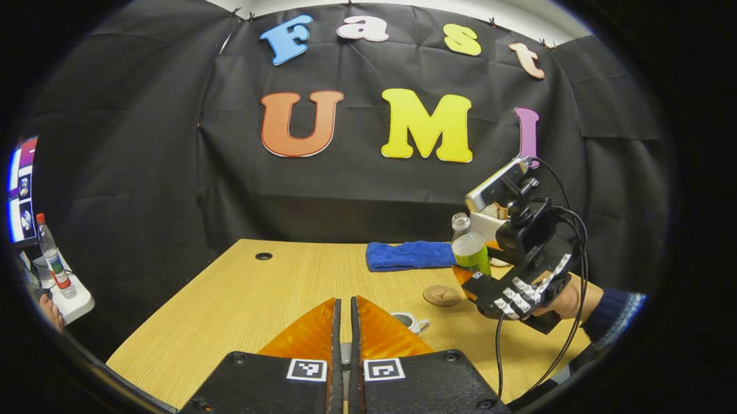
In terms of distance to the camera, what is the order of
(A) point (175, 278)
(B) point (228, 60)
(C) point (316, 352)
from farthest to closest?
(B) point (228, 60) → (A) point (175, 278) → (C) point (316, 352)

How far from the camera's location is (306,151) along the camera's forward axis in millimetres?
715

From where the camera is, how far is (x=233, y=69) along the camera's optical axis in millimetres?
637

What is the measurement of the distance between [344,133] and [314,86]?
0.864 feet

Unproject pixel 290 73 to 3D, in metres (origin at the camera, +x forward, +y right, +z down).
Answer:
(0.697, -0.298, -0.620)

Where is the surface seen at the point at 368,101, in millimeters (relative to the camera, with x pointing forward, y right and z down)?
(719, 8, -434)

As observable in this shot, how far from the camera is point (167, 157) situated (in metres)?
0.484

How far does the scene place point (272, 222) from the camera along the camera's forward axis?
2.388 feet

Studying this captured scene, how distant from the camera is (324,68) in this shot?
2.311 ft

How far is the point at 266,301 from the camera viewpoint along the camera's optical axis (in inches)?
14.08

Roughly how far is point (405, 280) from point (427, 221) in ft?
1.009

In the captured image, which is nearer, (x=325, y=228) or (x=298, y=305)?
(x=298, y=305)

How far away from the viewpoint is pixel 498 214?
629mm

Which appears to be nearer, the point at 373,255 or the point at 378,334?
the point at 378,334

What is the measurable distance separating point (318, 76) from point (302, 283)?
81.8cm

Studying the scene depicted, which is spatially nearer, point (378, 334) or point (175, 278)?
point (378, 334)

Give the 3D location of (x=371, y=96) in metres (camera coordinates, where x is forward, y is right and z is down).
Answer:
(0.718, 0.022, -0.458)

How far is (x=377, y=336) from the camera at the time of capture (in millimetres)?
85

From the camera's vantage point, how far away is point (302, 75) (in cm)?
70.2

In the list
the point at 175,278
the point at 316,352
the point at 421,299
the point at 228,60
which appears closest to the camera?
the point at 316,352

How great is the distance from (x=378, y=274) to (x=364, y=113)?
60.2 cm

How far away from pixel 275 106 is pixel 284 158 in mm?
246

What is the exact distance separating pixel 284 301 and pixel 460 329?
1.120 feet
